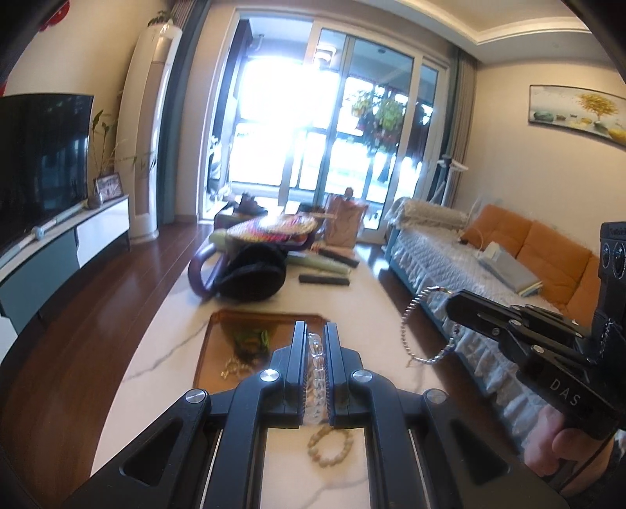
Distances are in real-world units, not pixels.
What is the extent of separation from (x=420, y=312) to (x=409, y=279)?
0.233m

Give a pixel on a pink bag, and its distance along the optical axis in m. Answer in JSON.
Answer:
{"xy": [344, 225], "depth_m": 0.932}

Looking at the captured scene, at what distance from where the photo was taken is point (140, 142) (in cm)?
118.2

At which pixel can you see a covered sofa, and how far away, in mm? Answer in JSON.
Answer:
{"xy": [450, 266], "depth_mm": 1114}

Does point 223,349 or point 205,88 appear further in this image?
point 205,88

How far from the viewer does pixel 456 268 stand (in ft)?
3.531

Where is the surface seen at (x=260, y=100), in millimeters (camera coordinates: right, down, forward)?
(-794, -2437, 2899)

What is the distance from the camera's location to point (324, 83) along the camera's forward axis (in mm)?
2207

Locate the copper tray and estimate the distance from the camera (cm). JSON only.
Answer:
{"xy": [211, 352], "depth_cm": 38.6}

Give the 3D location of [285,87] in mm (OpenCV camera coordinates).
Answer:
(-416, -2615, 2829)

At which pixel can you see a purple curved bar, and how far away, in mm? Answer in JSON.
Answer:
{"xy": [196, 275], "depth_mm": 465}

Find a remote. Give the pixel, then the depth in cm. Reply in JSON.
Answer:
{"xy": [324, 279], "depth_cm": 68.7}

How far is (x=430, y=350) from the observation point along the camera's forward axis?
106.2cm

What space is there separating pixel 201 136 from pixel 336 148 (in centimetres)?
125.0

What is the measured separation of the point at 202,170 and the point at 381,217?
1812 mm

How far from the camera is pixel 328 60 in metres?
1.914

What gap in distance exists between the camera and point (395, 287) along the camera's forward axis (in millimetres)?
1616

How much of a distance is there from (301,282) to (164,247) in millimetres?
1385

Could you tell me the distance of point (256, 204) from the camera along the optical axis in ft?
2.999

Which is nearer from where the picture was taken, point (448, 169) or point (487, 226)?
point (487, 226)

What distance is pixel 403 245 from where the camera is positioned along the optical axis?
1.600 m

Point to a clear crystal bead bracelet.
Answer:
[316,372]
